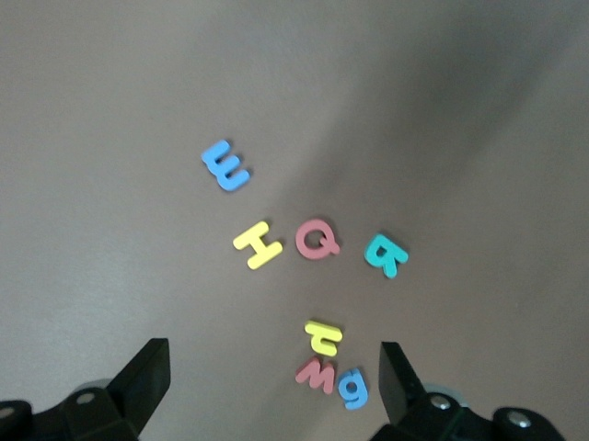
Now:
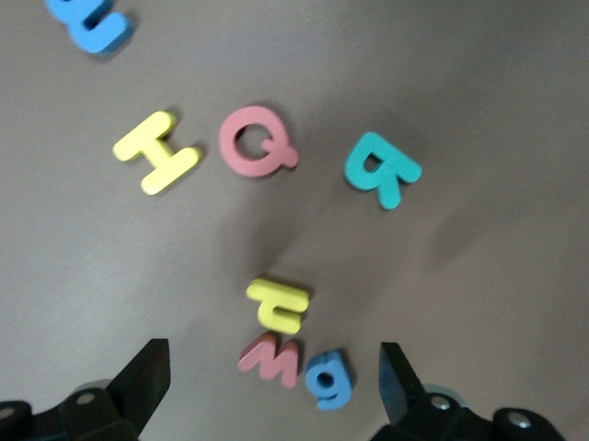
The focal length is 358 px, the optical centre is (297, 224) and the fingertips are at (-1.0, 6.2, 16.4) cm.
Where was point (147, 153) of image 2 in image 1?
[252, 245]
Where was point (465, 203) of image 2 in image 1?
[433, 274]
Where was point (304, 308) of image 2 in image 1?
[339, 339]
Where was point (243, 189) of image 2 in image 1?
[306, 266]
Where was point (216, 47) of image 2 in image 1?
[295, 187]
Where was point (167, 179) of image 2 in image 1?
[263, 260]
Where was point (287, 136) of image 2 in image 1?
[334, 236]
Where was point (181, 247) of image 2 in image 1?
[268, 301]
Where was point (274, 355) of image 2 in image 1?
[319, 370]
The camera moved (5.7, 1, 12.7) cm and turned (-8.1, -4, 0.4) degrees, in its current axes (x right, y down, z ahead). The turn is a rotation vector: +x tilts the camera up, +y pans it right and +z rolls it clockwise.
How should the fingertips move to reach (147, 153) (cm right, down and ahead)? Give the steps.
Same point in image 1: (252, 245)
Lens distortion: small
Without the rotation = (252, 245) rotated by (8.1, 4, -0.4) degrees = (277, 195)
Shift in x = 277 - 147 = 130 px
Pixels from centre = 277 - 297 = -20 px
Depth = (focal length · move right - pixels from centre · move ahead) / shift = (358 · 5.7 - (-20) · 12.7) / 130 = (2040.6 - (-254)) / 130 = 2294.6 / 130 = 17.7 cm
Right of the camera = (x - centre x) · depth / focal length = (147 - 297) · 17.7 / 358 = -7.4 cm
Down from the camera = (y - centre y) · depth / focal length = (153 - 224) · 17.7 / 358 = -3.5 cm
Offset = (right, down, depth) - fingertips = (-7.4, -3.5, 17.7) - (-1.0, 6.2, 16.4) = (-6.4, -9.7, 1.3) cm
Between the fingers? no
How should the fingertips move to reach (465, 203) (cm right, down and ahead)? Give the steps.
Same point in image 1: (433, 274)
Lens distortion: small
Without the rotation = (433, 274) rotated by (8.1, 4, -0.4) degrees = (461, 223)
Shift in y = 223 - 203 = 20 px
Pixels from centre = 223 - 224 = -1 px
Depth = (focal length · move down - pixels from centre · move ahead) / shift = (358 · 1 - (-1) · 12.7) / 20 = (358 - (-12.7)) / 20 = 370.7 / 20 = 18.5 cm
Right of the camera = (x - centre x) · depth / focal length = (465 - 297) · 18.5 / 358 = 8.7 cm
Down from the camera = (y - centre y) · depth / focal length = (203 - 224) · 18.5 / 358 = -1.1 cm
Offset = (right, down, depth) - fingertips = (8.7, -1.1, 18.5) - (-1.0, 6.2, 16.4) = (9.7, -7.3, 2.1) cm
Between the fingers? no
